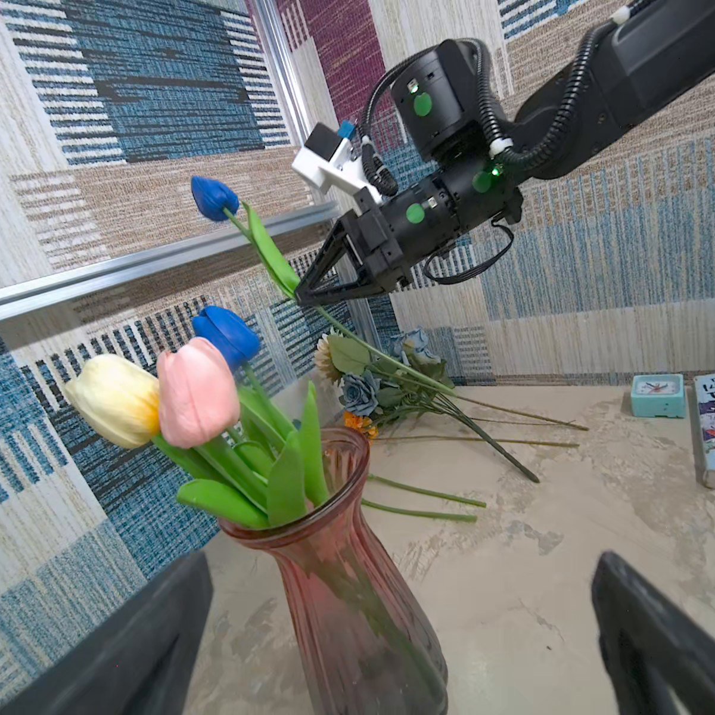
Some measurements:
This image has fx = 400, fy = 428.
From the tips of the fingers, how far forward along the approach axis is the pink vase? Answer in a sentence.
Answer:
I'd say 9.1 centimeters.
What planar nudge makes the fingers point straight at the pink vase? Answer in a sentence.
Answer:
The offset is 1.8 centimeters left and 18.2 centimeters down.
